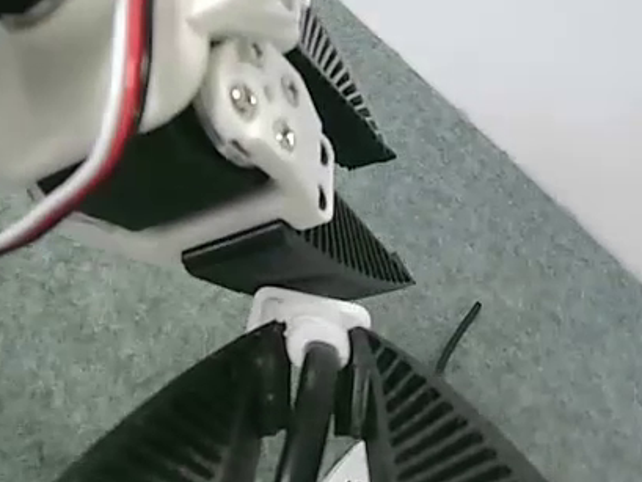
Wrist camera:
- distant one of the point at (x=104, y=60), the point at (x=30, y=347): the point at (x=30, y=347)
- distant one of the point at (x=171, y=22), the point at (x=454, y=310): the point at (x=454, y=310)
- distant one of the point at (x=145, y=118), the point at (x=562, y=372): the point at (x=562, y=372)
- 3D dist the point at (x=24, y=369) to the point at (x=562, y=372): 33.5 centimeters
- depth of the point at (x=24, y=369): 36.8 centimeters
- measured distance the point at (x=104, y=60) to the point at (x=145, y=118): 1.0 centimeters
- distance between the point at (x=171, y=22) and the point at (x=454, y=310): 39.7 centimeters
